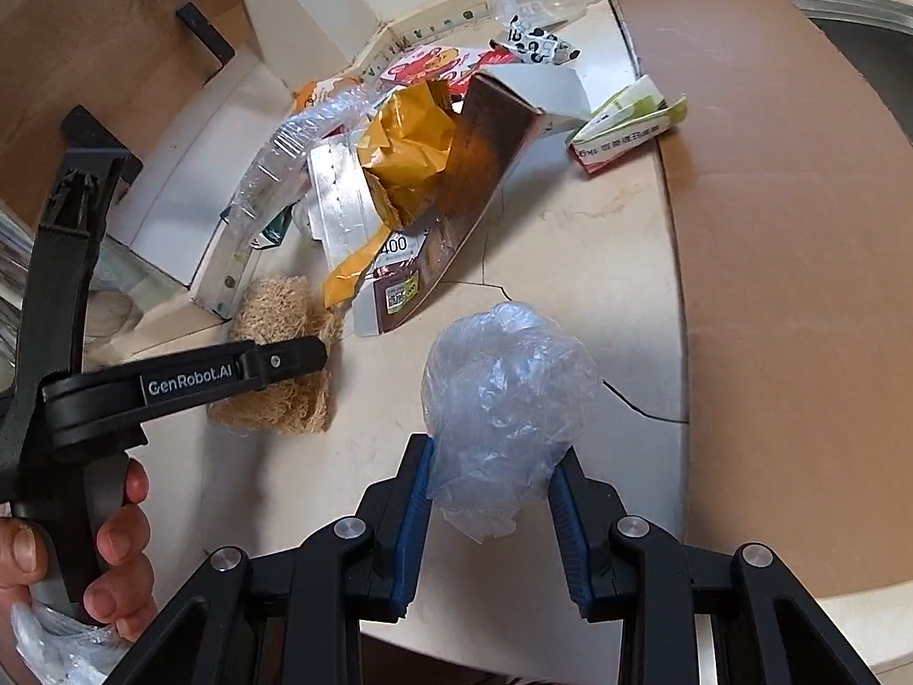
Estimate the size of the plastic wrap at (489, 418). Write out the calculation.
Physical size ~ 6.0 cm
Endpoints: (440, 509), (545, 318)
Apparent size = sqrt((545 - 440)**2 + (509 - 318)**2) = 218 px
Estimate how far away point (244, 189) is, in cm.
20.3
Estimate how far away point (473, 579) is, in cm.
15.0
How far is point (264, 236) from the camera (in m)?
0.314
